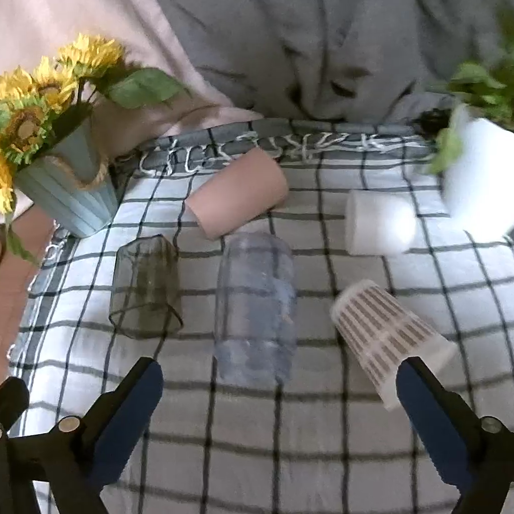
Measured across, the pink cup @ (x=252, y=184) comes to 66 millimetres.
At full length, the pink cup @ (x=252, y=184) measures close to 108 millimetres.
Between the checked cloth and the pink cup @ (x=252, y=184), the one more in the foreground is the checked cloth.
